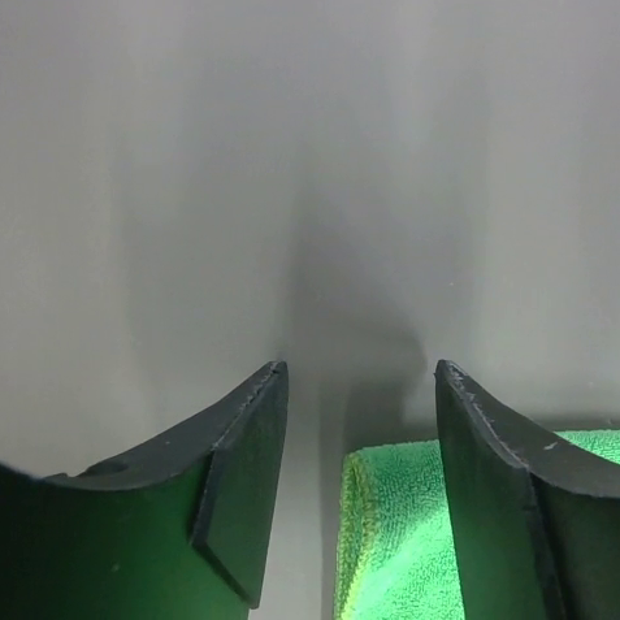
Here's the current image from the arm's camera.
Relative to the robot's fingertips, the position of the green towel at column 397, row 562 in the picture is lower.
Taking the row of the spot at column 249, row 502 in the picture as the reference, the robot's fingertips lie above it.
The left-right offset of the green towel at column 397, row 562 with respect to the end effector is 0.012 metres to the right.
